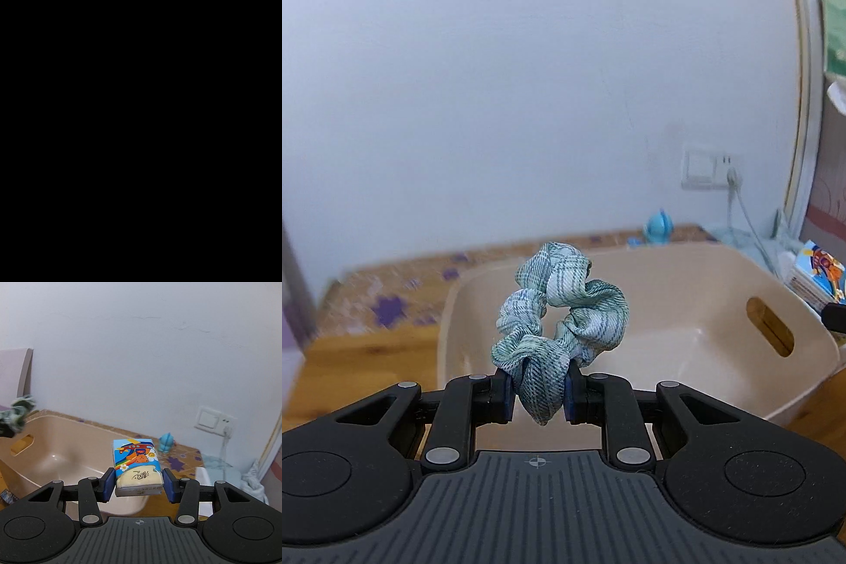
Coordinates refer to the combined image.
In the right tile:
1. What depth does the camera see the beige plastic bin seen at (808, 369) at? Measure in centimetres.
It's about 21.6 cm away.
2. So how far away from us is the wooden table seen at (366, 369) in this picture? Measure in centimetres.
Maybe 32.7 cm.
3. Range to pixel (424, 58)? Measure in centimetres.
Pixel (424, 58) sits about 37.9 cm away.
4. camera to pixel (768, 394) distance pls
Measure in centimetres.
Estimated at 25.9 cm.
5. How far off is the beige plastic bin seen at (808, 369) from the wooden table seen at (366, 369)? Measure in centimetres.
Roughly 46.6 cm.
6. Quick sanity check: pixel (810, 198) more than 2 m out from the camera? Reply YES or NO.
NO
